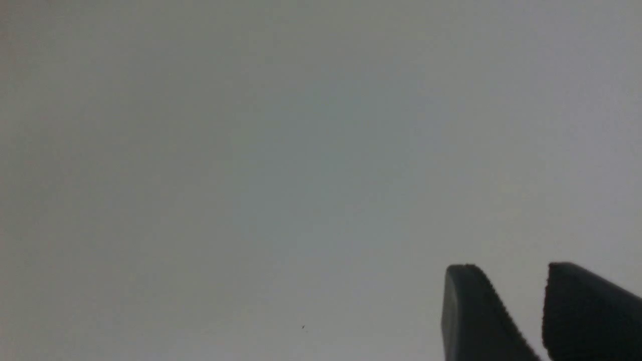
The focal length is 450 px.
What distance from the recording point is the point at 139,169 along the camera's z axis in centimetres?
58.0

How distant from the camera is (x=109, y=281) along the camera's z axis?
0.58 metres

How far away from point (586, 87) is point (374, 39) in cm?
24.1

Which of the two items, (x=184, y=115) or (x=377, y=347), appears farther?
(x=184, y=115)

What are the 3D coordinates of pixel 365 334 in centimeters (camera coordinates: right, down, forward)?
(4.1, 16.7, 52.2)

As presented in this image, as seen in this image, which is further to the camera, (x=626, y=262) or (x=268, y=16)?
(x=268, y=16)

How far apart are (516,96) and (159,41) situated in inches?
17.41

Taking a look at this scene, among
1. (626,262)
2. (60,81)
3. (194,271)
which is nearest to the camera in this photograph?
(626,262)

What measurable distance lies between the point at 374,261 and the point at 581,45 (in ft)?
1.09

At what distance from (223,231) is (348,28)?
0.29 m

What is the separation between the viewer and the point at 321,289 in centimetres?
53.4

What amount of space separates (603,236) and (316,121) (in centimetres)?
34.1

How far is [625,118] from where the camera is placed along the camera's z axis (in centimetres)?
49.2

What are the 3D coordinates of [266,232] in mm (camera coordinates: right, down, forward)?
(-78, 53, 548)

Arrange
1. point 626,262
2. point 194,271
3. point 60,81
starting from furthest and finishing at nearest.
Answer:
point 60,81 → point 194,271 → point 626,262

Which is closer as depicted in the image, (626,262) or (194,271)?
(626,262)

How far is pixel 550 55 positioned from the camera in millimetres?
508

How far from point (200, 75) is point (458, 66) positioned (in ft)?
1.03

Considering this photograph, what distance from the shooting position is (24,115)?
2.008 feet

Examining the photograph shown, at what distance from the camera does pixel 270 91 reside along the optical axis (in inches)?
21.96

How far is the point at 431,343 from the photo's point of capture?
0.51 metres

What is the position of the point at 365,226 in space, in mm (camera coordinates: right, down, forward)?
(41, 44, 530)

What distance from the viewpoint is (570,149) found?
1.639 feet
